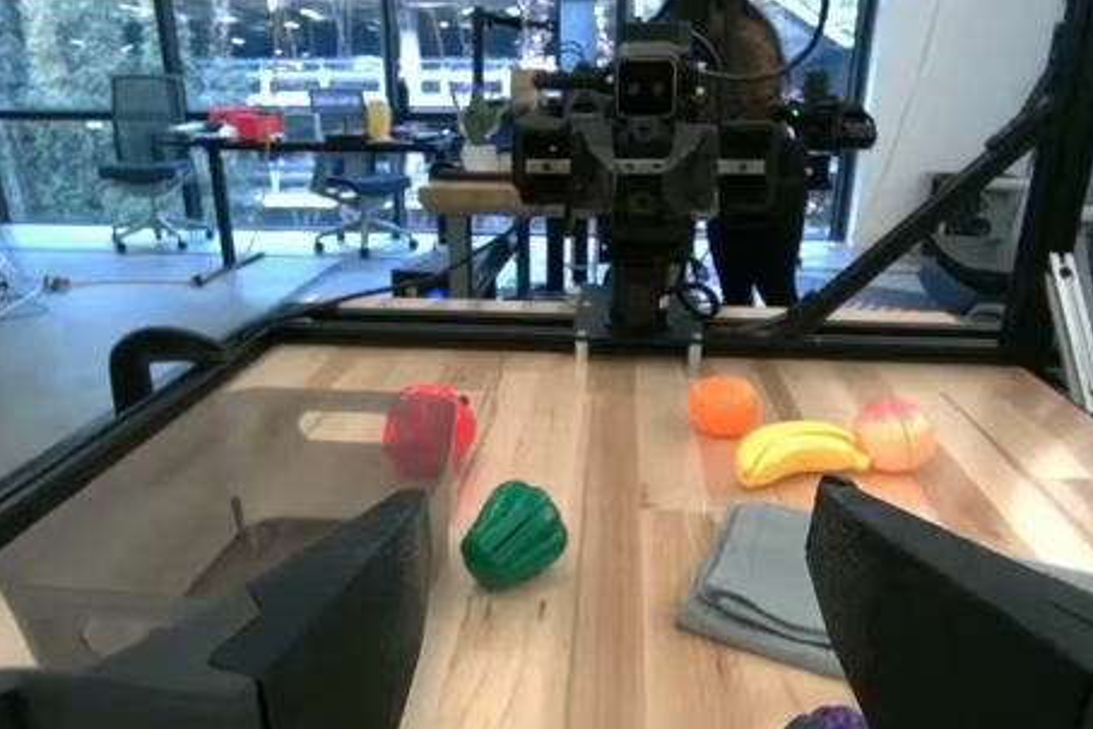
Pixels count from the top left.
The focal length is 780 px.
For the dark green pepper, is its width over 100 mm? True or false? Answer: False.
